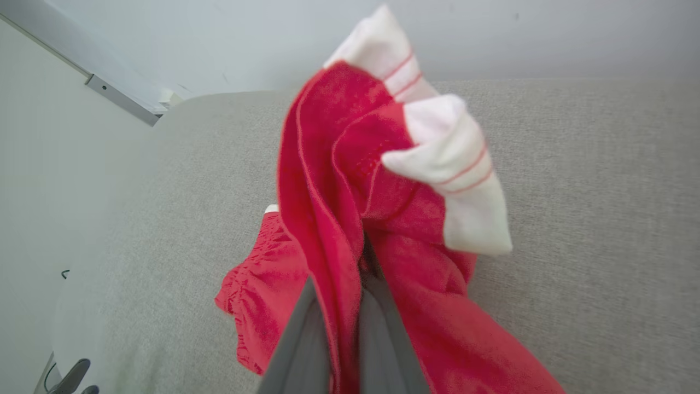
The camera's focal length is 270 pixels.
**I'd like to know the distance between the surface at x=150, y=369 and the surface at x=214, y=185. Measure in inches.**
Just about 8.9 inches.

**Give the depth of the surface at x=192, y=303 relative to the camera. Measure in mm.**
I'd say 296 millimetres.

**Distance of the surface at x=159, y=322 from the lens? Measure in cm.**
The depth is 31.2 centimetres.

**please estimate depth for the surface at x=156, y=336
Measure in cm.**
It's about 30.8 centimetres away.

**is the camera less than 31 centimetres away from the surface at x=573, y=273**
Yep.

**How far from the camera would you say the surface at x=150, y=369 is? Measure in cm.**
I'd say 29.5 centimetres.

